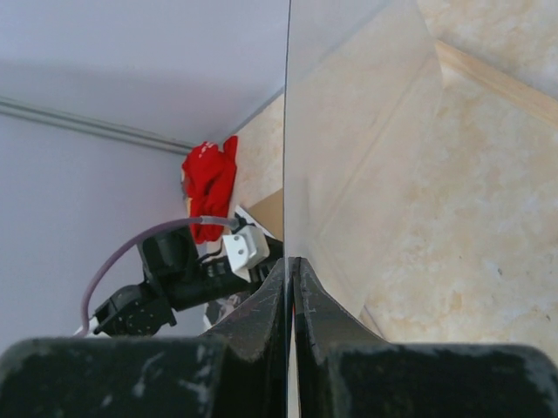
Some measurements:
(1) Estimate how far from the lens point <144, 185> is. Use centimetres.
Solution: about 98.2 cm
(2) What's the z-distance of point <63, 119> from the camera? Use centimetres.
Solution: about 90.0 cm
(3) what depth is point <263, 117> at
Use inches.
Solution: about 32.0 in
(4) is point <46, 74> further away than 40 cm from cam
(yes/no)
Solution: yes
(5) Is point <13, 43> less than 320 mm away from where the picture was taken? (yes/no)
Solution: no
